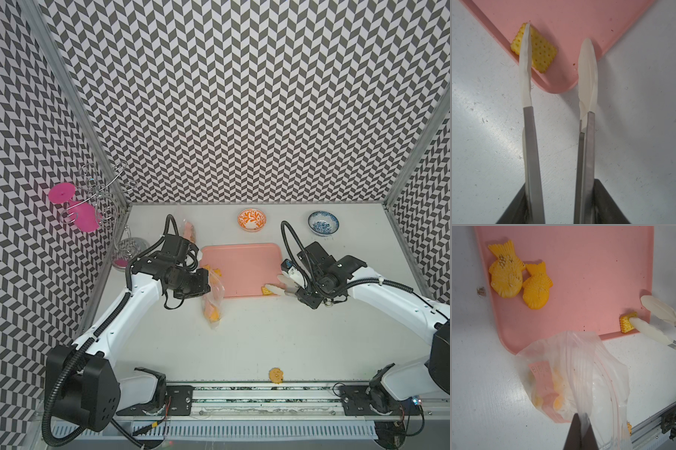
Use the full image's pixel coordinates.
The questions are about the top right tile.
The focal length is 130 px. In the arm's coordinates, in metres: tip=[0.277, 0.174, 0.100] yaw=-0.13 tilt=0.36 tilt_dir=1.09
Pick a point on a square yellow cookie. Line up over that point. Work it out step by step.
Square yellow cookie: at (543, 52)
Spot straight below the gripper: (547, 146)
Offset right in the picture ≈ -0.007 m
Offset up in the picture ≈ 0.112 m
Picture right, in the arm's axes = (cos(yaw), sin(yaw)) = (cos(-0.13), sin(-0.13)) = (0.992, -0.130)
Picture up, in the arm's axes = (-sin(yaw), cos(yaw)) = (0.130, 0.992)
Move = offset right × picture right + offset up × picture up = -0.007 × (0.992, -0.130) + 0.112 × (0.130, 0.992) = (0.008, 0.112) m
Target = tip + move = (0.277, 0.174) + (0.008, 0.112) = (0.285, 0.286) m
Distance to move = √(0.008² + 0.112²) = 0.112 m
Lined up before moving (within 0.02 m)? 0.112 ≥ 0.02, so no
